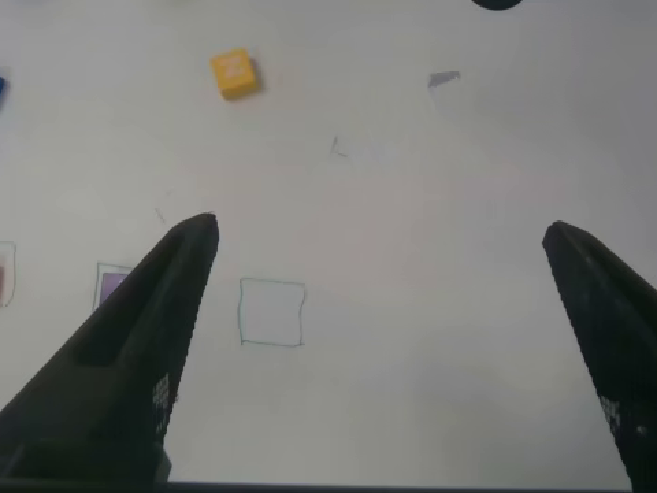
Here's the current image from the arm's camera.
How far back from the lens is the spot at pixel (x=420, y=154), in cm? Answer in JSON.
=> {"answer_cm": 35.4}
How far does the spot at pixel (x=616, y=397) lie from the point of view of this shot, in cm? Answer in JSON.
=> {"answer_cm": 9.0}
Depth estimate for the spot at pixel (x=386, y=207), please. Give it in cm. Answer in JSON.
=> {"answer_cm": 34.8}
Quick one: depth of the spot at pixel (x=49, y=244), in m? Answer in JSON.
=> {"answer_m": 0.348}
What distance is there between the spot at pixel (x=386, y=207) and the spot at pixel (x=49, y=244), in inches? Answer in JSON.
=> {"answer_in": 10.3}
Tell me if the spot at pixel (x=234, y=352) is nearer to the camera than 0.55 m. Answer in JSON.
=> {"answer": true}
